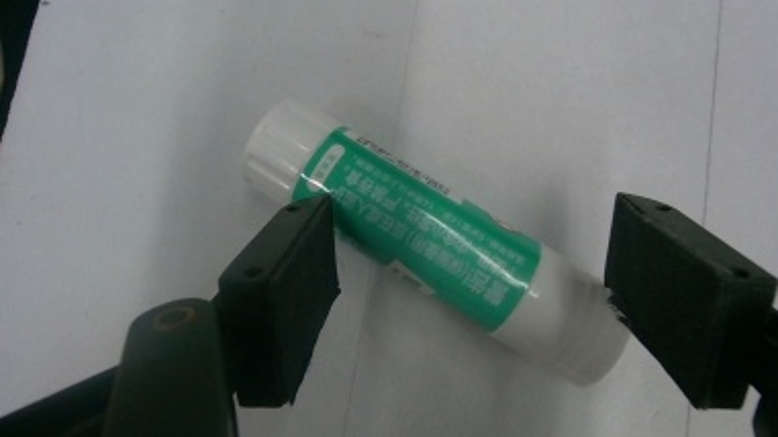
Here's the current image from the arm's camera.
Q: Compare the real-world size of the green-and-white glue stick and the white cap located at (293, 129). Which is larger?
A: The green-and-white glue stick
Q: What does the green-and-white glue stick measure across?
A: Approx. 0.9 inches
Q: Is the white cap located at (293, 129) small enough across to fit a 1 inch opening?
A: Yes
